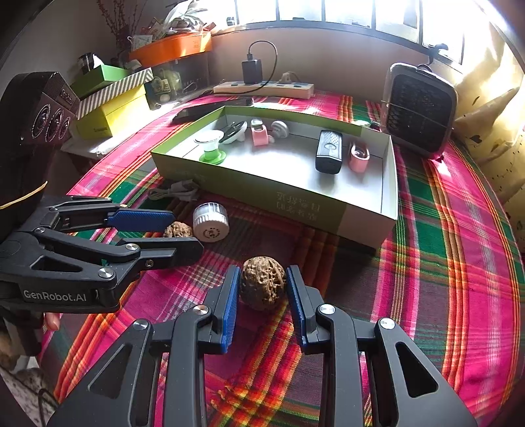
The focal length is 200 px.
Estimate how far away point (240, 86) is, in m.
0.425
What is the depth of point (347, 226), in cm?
13.7
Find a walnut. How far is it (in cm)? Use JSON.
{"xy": [263, 279], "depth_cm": 10.4}
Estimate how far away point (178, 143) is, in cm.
22.3
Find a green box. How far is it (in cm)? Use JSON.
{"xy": [312, 196], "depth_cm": 13.4}
